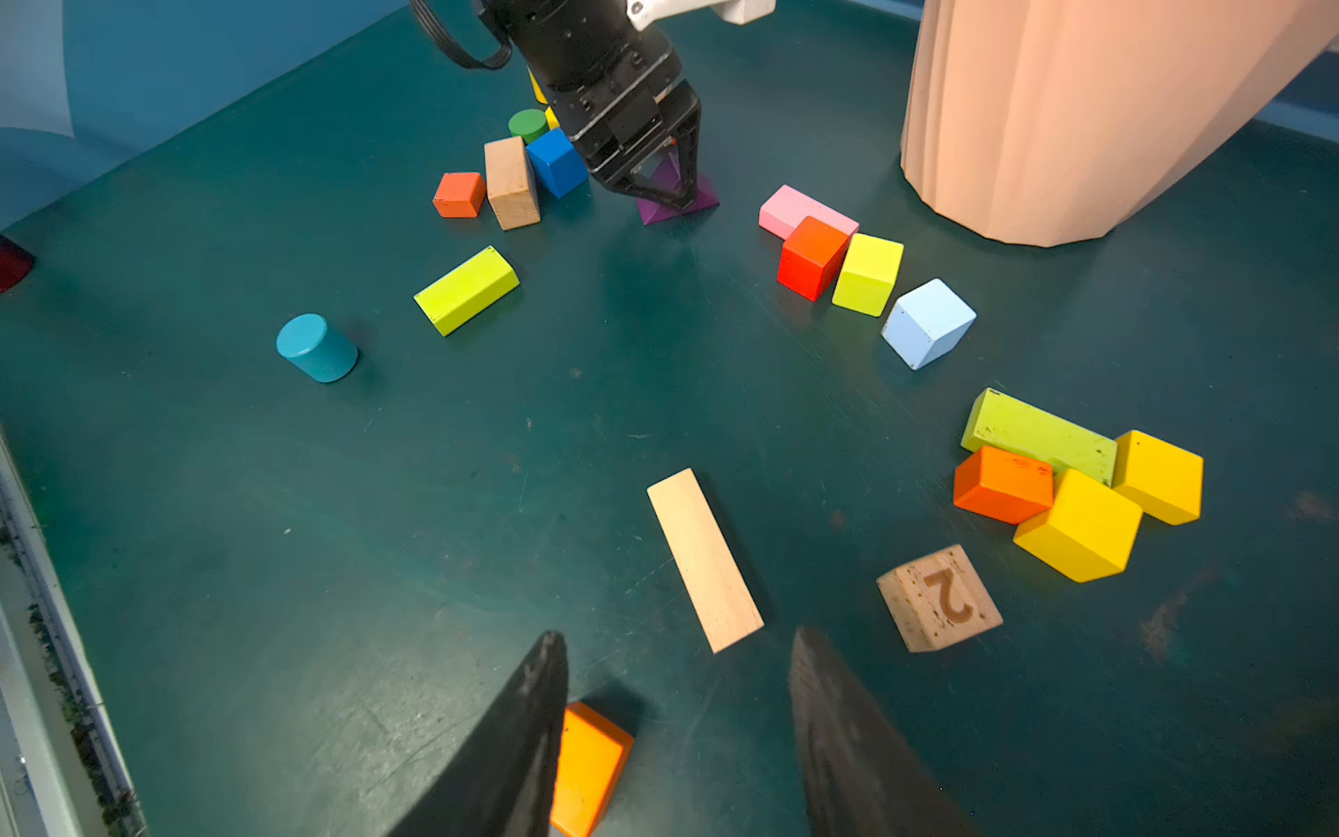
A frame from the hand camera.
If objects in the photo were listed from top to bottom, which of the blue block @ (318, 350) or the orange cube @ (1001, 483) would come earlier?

the blue block

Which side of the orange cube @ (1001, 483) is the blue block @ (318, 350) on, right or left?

left

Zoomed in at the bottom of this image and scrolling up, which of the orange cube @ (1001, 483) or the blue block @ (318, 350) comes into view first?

the orange cube

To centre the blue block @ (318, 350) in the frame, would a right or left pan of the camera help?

left

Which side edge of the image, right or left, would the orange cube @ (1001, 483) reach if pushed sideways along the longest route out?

left

